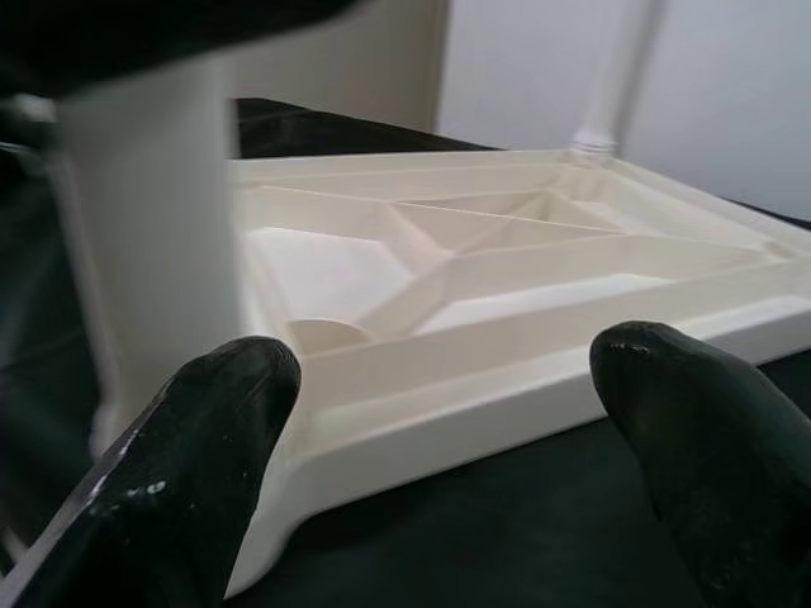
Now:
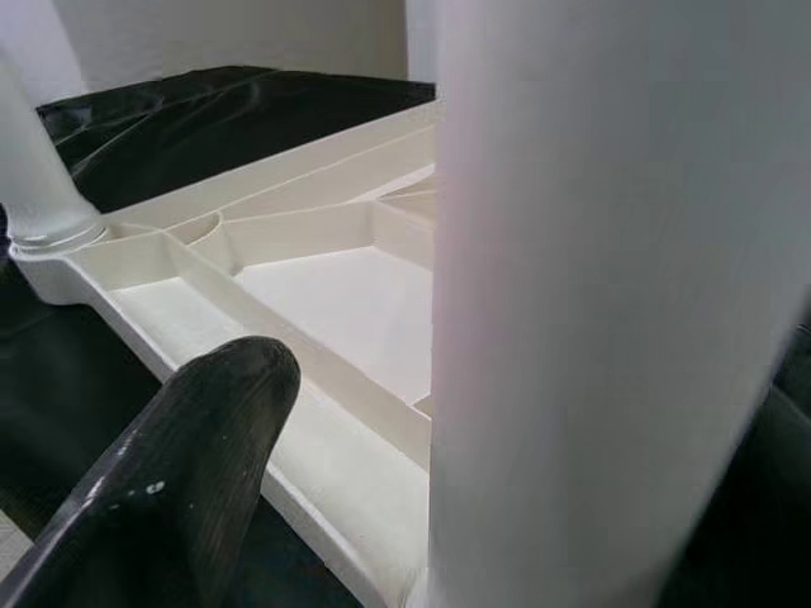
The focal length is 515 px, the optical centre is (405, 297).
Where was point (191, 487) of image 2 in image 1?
on the gripper
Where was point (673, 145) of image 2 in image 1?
out of view
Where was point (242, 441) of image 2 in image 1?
on the gripper
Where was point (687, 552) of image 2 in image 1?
out of view
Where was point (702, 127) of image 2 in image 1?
out of view
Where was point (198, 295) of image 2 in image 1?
hidden
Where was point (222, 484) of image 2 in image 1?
on the gripper
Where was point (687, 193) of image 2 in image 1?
out of view
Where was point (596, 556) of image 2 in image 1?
out of view
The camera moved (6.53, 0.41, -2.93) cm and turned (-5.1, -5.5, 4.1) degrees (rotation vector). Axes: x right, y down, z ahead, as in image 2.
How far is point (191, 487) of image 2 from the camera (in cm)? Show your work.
In image 1: it moves with the camera, so can't triangulate
Depth ~ 6.1 cm
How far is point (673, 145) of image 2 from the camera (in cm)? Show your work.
In image 1: out of view, so can't triangulate
Depth ~ 4.9 cm
